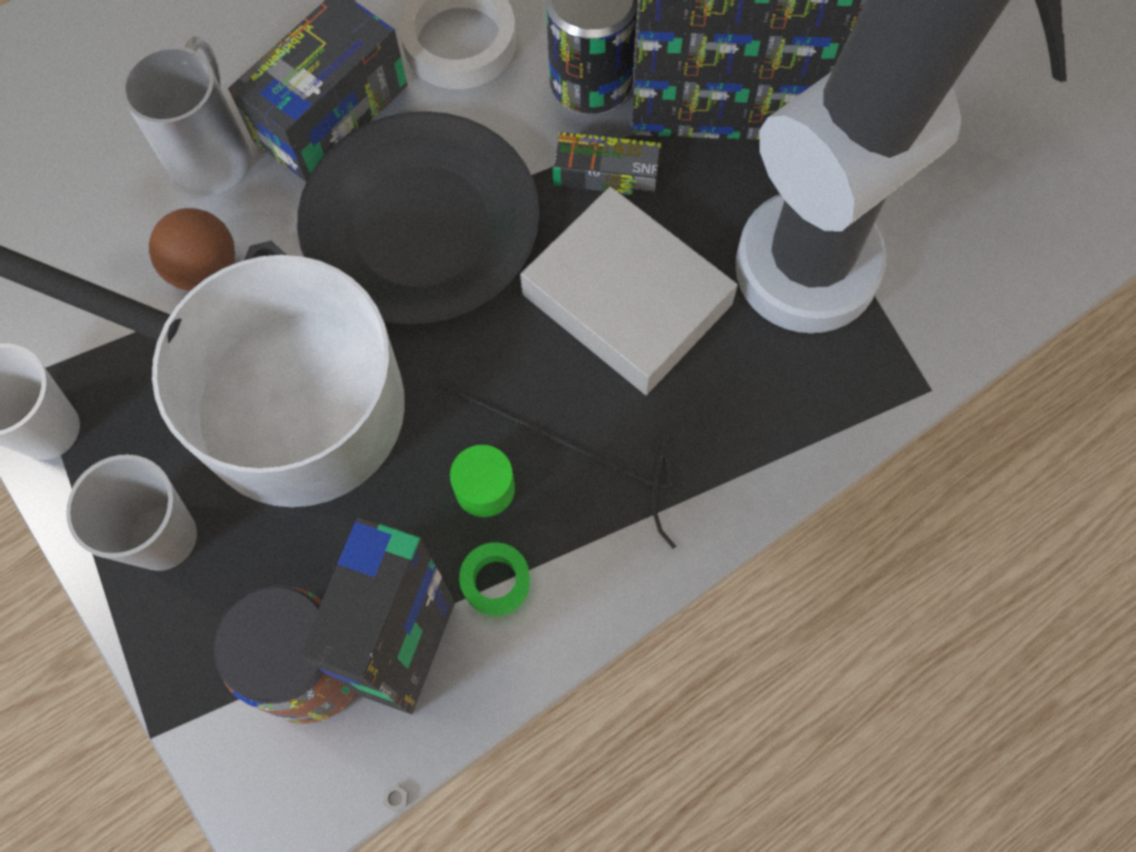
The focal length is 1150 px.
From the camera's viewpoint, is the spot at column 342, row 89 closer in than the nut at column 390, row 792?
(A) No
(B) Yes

(A)

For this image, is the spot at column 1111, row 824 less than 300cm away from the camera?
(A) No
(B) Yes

(B)

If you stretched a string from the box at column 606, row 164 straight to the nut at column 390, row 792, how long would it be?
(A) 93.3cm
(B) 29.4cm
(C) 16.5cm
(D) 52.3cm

(D)

